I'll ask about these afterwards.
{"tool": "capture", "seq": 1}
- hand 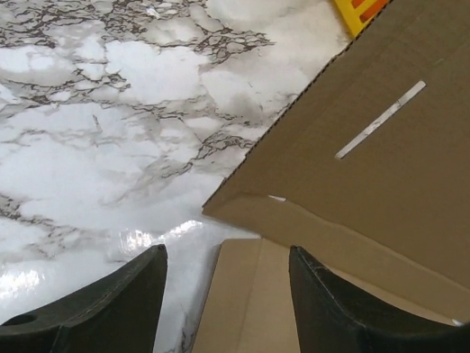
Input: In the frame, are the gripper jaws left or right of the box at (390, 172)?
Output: left
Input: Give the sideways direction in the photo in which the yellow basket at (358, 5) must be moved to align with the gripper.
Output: left
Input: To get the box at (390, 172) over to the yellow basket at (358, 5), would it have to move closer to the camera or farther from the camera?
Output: farther
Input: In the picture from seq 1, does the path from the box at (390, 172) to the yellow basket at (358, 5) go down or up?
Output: up
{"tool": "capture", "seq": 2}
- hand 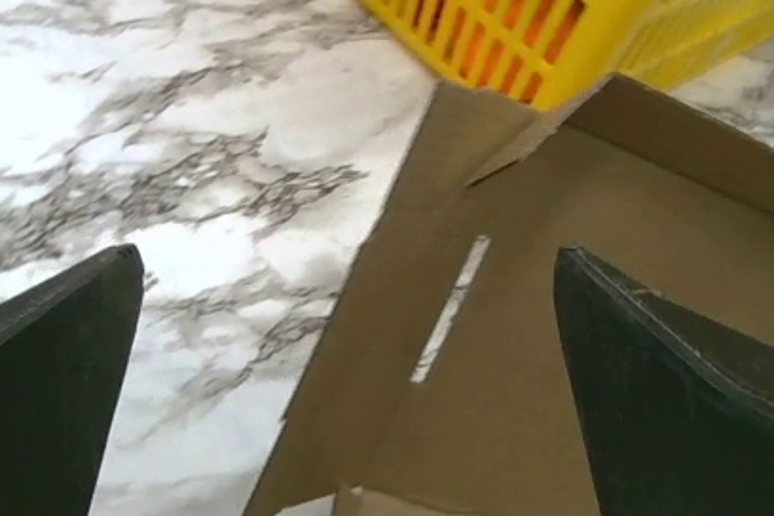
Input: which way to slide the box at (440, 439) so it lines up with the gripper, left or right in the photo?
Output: left
